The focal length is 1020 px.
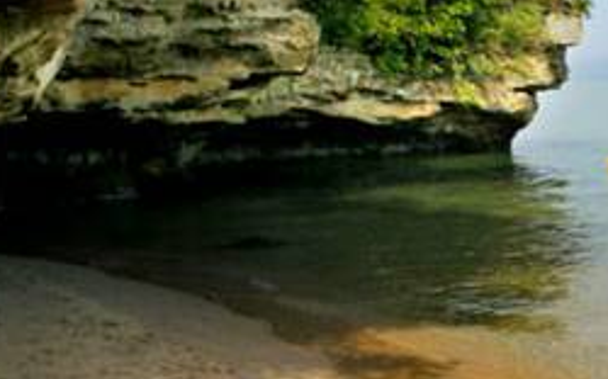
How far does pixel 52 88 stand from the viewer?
2595cm

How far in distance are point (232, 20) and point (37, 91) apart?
9335 millimetres

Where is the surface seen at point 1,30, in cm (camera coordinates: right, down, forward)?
(-520, -275, 1769)

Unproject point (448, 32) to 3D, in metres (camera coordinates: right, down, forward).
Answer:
(6.22, -6.74, 43.33)

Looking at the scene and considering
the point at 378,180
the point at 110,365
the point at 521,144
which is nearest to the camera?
the point at 110,365

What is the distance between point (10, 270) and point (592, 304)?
10488 mm

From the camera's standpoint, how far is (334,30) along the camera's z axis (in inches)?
1582

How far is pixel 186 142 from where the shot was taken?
113ft

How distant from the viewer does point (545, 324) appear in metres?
17.3

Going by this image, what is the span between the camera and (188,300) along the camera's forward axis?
18355mm

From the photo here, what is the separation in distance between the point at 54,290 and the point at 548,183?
25.8 meters

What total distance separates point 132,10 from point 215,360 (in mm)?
13987

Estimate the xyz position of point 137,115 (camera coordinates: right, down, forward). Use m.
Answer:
(-4.73, -2.13, 29.22)

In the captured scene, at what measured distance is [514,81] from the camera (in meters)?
47.1

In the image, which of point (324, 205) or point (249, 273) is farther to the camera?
point (324, 205)

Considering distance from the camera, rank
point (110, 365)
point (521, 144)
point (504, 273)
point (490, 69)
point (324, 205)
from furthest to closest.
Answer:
1. point (521, 144)
2. point (490, 69)
3. point (324, 205)
4. point (504, 273)
5. point (110, 365)

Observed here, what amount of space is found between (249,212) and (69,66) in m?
7.28

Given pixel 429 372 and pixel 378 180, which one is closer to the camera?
pixel 429 372

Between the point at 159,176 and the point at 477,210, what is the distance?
1096 centimetres

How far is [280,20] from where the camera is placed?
30416 mm

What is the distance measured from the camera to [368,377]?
46.5 feet

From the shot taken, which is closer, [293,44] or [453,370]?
[453,370]

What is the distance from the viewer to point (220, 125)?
34.2 metres
